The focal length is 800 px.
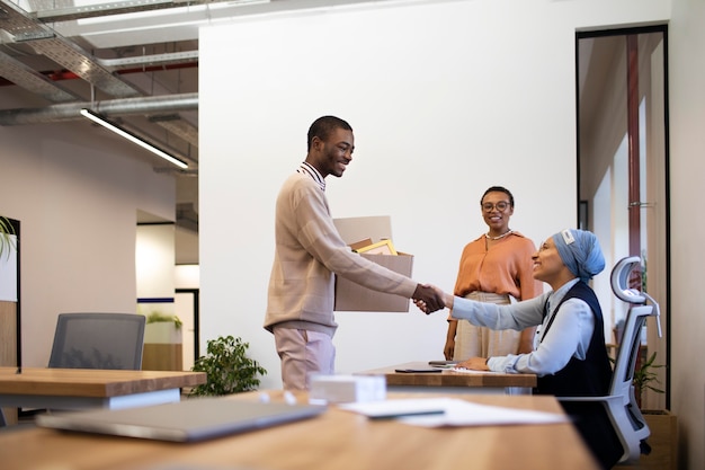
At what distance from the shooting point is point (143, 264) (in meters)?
12.9

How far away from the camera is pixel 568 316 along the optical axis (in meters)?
2.69

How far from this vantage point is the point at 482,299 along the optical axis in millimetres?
4125

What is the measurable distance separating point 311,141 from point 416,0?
10.7 ft

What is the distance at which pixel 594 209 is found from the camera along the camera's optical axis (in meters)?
12.1

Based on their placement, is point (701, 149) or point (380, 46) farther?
point (380, 46)

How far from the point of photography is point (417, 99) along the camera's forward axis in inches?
236

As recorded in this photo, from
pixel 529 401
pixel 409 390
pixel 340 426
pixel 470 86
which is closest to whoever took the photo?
pixel 340 426

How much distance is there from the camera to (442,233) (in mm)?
5832

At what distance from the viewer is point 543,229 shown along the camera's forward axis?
5.64 meters

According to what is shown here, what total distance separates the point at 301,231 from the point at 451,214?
306 centimetres

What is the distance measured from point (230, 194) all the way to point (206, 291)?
0.78 metres

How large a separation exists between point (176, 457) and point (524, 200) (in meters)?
5.12

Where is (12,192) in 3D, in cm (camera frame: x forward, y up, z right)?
(876, 47, -371)

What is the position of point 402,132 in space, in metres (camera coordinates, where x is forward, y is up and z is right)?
(5.98, 0.76, 0.37)

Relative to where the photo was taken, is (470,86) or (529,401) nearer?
(529,401)

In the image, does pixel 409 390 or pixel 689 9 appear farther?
pixel 689 9

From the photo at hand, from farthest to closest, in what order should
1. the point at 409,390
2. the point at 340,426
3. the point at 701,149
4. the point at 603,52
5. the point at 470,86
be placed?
the point at 603,52, the point at 470,86, the point at 701,149, the point at 409,390, the point at 340,426

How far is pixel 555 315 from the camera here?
2785 mm

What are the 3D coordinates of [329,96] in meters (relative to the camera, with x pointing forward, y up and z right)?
(6.18, 1.07, -0.18)

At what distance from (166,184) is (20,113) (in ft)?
13.4

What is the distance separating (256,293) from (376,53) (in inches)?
80.8

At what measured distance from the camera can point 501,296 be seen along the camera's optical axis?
4.13m
